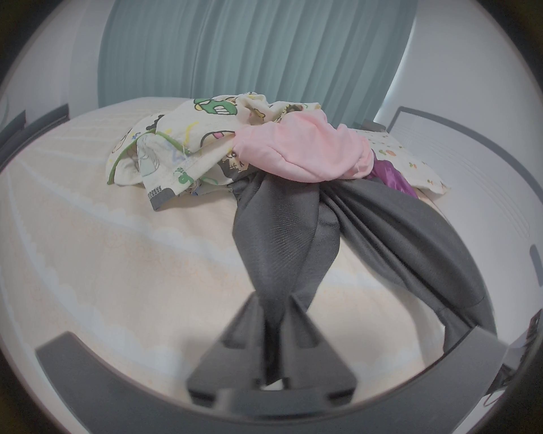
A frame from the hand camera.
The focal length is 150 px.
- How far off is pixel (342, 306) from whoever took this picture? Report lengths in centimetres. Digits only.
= 9.5
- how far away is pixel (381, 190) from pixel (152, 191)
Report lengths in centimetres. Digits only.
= 21.5
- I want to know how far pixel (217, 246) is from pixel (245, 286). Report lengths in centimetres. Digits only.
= 3.7
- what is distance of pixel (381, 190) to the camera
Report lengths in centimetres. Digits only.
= 12.6
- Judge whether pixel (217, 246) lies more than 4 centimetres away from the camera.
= Yes.
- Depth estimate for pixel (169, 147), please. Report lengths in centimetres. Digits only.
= 9.5
